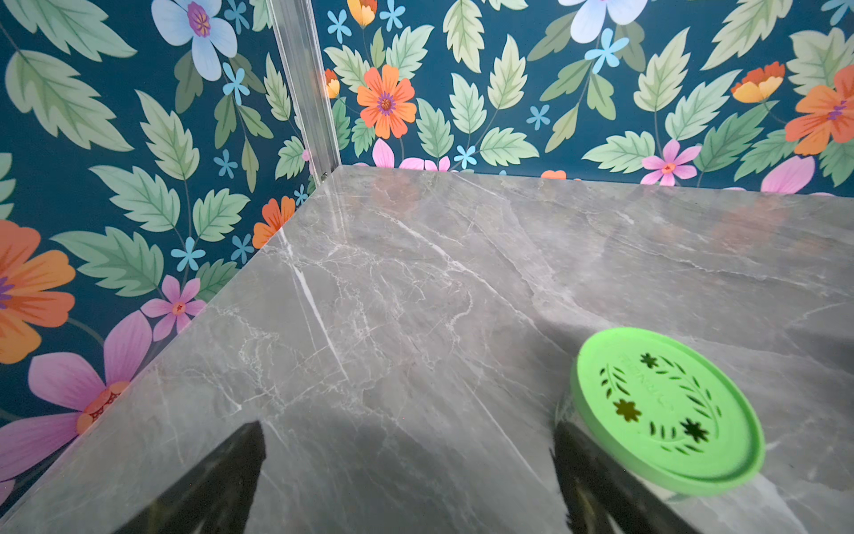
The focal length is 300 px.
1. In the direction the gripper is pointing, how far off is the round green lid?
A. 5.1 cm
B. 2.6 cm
B.
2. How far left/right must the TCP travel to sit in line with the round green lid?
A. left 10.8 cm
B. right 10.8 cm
B.
